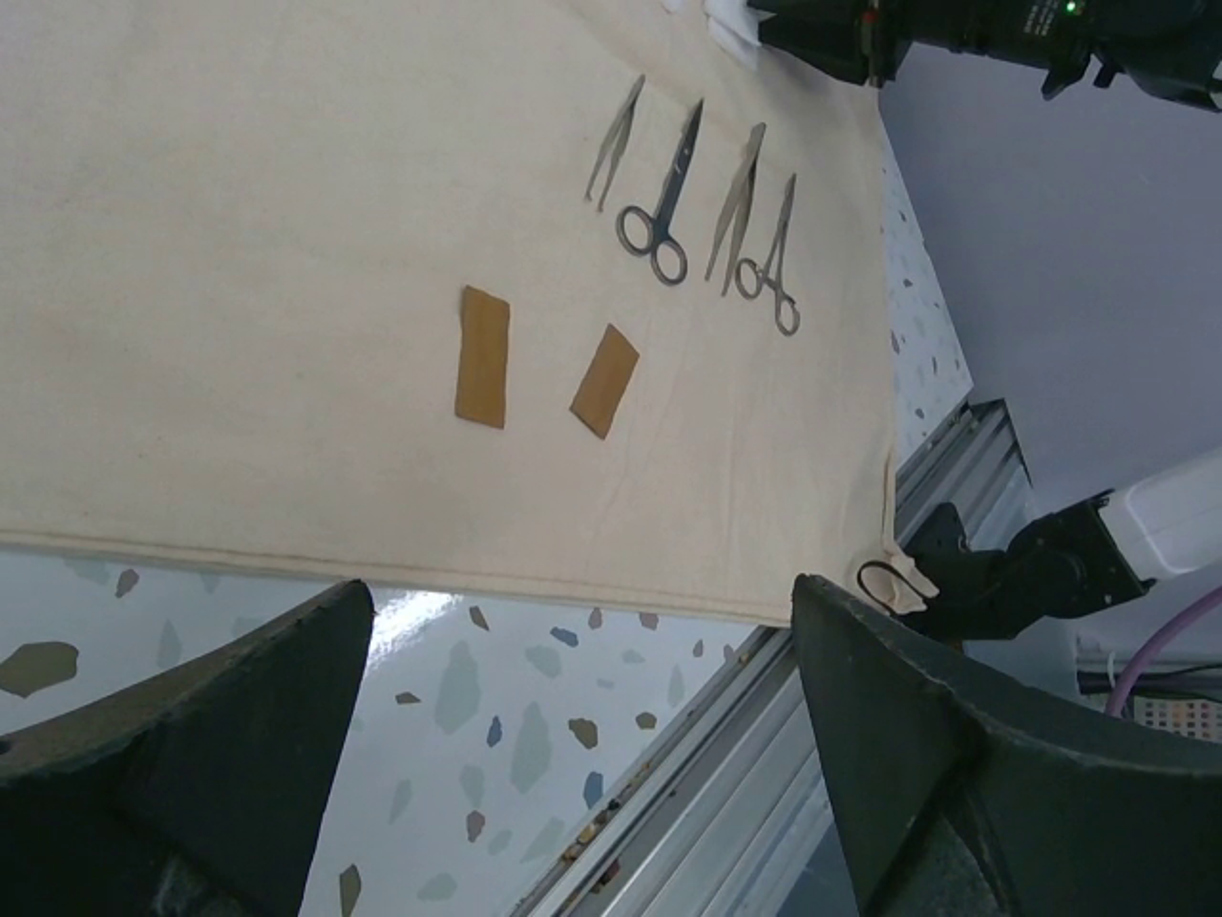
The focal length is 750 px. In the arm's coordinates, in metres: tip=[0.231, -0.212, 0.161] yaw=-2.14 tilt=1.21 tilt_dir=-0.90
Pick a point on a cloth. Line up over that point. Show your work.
Cloth: at (260, 191)
Where the gripper would land: (309, 612)
Offset right in the image ≈ -0.034 m
Offset up in the image ≈ 0.148 m
Image right, in the arm's axes = (cos(yaw), sin(yaw)) = (cos(-2.14), sin(-2.14)) = (-0.539, -0.842)
Image up, in the arm's axes = (-sin(yaw), cos(yaw)) = (0.842, -0.539)
Move = offset right × image right + offset up × image up = -0.034 × (-0.539, -0.842) + 0.148 × (0.842, -0.539) = (0.143, -0.051) m
New position = tip + move = (0.231, -0.212) + (0.143, -0.051) = (0.374, -0.263) m
Distance to move = √(0.143² + (-0.051)²) = 0.152 m
Lined up already (within 0.02 m)? 0.152 ≥ 0.02, so no
